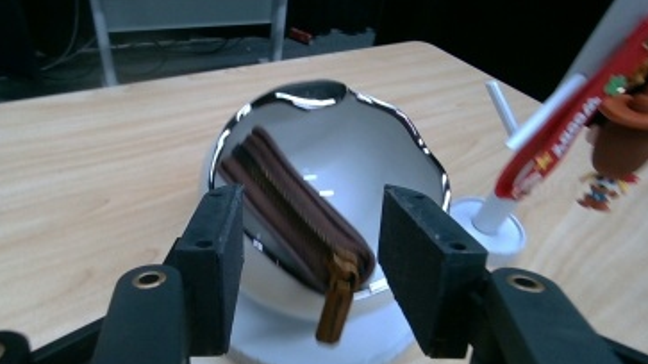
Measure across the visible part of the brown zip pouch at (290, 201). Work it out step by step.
Physical span ≈ 8.1 cm
Edge pixels: (251, 134), (349, 304)
Span in the image = sqrt((349 - 251)^2 + (304 - 134)^2) = 196 px
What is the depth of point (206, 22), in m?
1.654
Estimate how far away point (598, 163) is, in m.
0.220
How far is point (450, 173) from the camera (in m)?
0.365
